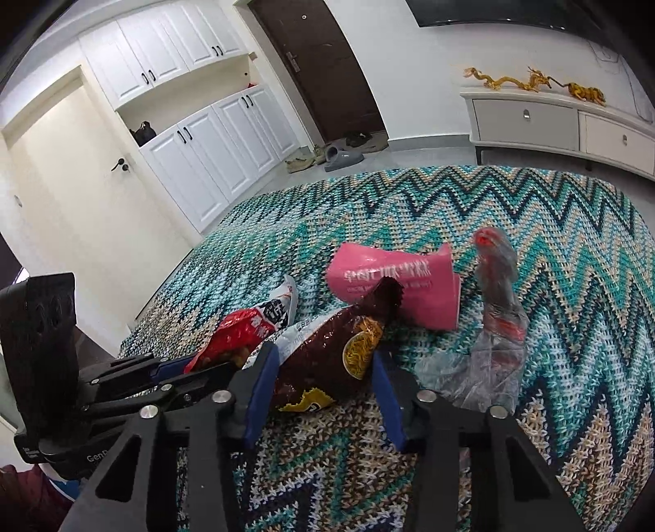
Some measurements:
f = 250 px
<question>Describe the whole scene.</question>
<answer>Crumpled packets in red, brown and pink, plus a clear plastic one, lie on a teal, white and dark zigzag cloth, with black gripper jaws in front of them. Behind are white cabinets and a pale door on the left, a dark door with shoes near it, and a low grey and white cabinet topped with golden dragon-like figures on the right.</answer>
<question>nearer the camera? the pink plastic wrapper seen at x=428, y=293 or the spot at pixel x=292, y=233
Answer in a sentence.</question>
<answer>It looks like the pink plastic wrapper seen at x=428, y=293 is nearer.</answer>
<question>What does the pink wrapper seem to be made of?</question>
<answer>Thin plastic</answer>
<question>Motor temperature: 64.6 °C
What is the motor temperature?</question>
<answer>The motor temperature is 64.6 °C.</answer>
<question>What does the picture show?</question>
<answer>A black gripper is reaching toward several crumpled wrappers on a zigzag-patterned cloth in a room with white cabinets.</answer>
